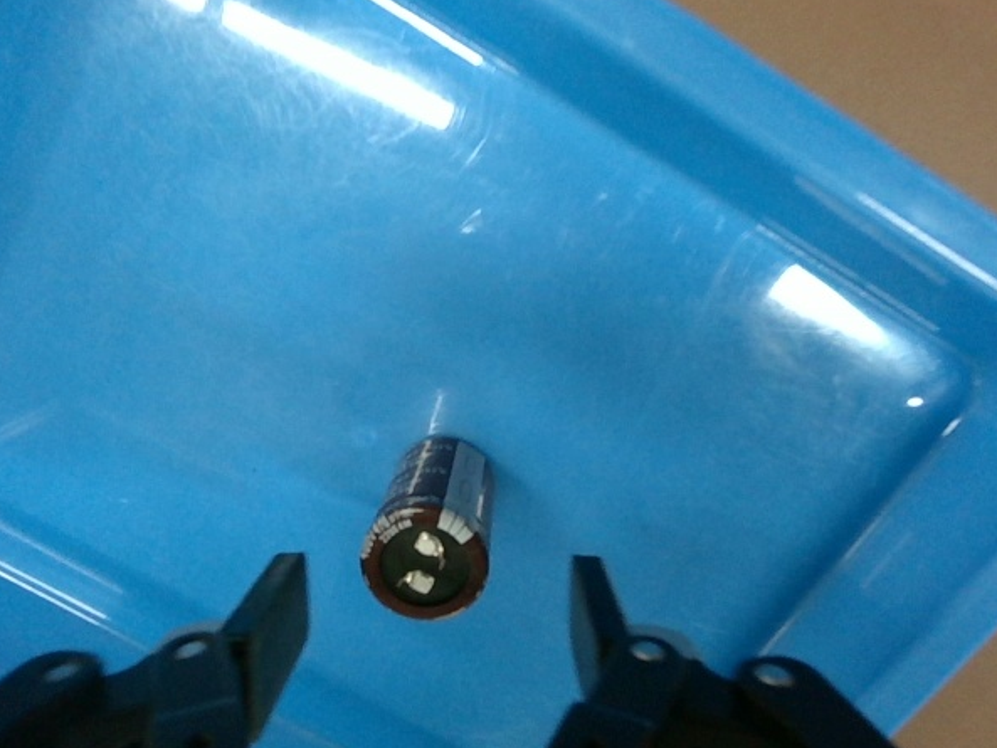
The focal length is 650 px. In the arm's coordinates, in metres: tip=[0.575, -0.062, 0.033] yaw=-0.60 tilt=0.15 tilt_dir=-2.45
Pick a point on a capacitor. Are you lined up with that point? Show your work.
Capacitor: at (426, 532)
Spot straight below the gripper: (436, 608)
Gap right in the picture ~ 0.000 m
Gap up in the picture ~ 0.028 m
Picture right, in the arm's axes = (cos(yaw), sin(yaw)) = (cos(-0.60), sin(-0.60)) = (0.825, -0.565)
Picture up, in the arm's axes = (-sin(yaw), cos(yaw)) = (0.565, 0.825)
Move = gap right * picture right + gap up * picture up = 0.000 * (0.825, -0.565) + 0.028 * (0.565, 0.825) = (0.016, 0.023) m
Goal = tip + move = (0.575, -0.062) + (0.016, 0.023) = (0.591, -0.039) m
Length of the move = sqrt(0.016**2 + 0.023**2) = 0.028 m
Lined up (within 0.02 m)? 0.028 >= 0.02, so no
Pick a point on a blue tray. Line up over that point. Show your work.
Blue tray: at (273, 204)
Spot straight below the gripper: (436, 608)
Gap right in the picture ~ -0.044 m
Gap up in the picture ~ 0.100 m
Picture right, in the arm's axes = (cos(yaw), sin(yaw)) = (cos(-0.60), sin(-0.60)) = (0.825, -0.565)
Picture up, in the arm's axes = (-sin(yaw), cos(yaw)) = (0.565, 0.825)
Move = gap right * picture right + gap up * picture up = -0.044 * (0.825, -0.565) + 0.100 * (0.565, 0.825) = (0.020, 0.107) m
Goal = tip + move = (0.575, -0.062) + (0.020, 0.107) = (0.595, 0.045) m
Length of the move = sqrt(0.020**2 + 0.107**2) = 0.109 m
Already lined up (within 0.02 m)? 0.109 >= 0.02, so no
